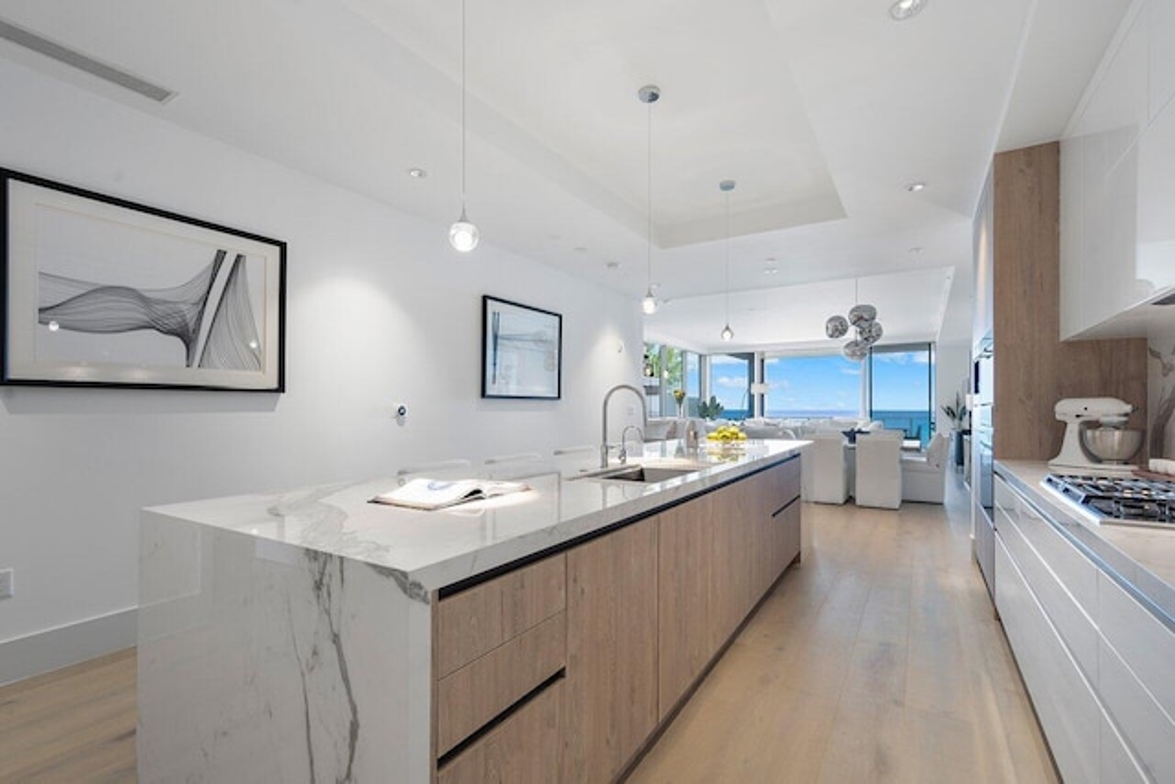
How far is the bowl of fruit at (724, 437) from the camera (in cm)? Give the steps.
Edge pixels: (705, 439), (747, 439)
True size ≈ 27.9 cm
Size in pixels = 747 − 705 = 42 px
Focal length ≈ 550 px
Depth = focal length × true size ÷ size in pixels = 550 × 27.9 ÷ 42 = 365.4 cm
